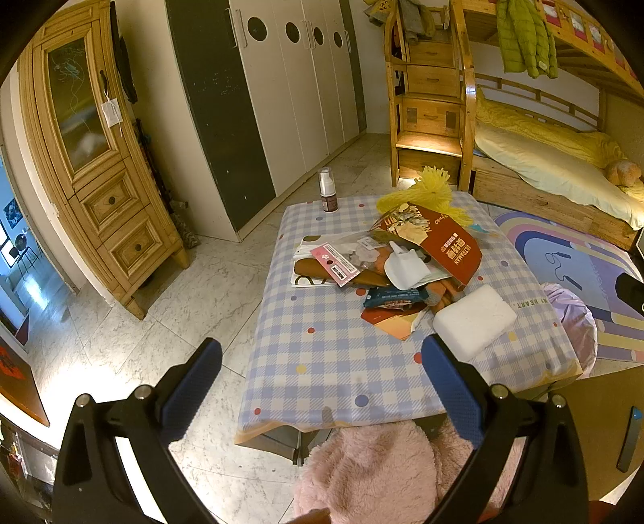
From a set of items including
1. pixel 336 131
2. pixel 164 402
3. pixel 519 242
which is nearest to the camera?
pixel 164 402

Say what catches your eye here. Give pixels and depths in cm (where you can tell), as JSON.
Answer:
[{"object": "checked table", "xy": [346, 362], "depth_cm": 27.5}, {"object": "pink card packet", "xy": [336, 264], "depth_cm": 35.7}, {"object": "white foam block", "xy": [474, 321], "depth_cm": 24.9}, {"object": "pink trash bag", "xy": [572, 315]}, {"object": "red paper bag", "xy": [446, 242], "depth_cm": 30.2}, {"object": "dark blue wrapper", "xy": [394, 297], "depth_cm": 29.0}]

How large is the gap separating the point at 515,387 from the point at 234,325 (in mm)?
877

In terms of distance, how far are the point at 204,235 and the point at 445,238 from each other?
135.9 centimetres

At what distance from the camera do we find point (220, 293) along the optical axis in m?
1.010

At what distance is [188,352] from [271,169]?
1.050 m

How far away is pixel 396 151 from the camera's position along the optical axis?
4.274ft

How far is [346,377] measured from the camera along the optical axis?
0.859 ft

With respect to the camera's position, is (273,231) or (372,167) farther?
(372,167)

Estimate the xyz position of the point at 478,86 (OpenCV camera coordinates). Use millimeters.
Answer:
(1492, -1762, 1481)

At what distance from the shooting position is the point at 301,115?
55.48 inches

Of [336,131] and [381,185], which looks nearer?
[381,185]

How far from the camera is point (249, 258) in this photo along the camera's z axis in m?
1.150

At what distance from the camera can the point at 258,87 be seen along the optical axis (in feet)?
3.300

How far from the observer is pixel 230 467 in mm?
507

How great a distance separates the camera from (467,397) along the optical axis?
6.4cm

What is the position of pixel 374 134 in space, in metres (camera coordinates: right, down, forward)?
(0.603, -1.581, 2.475)

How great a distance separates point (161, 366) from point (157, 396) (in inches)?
37.77
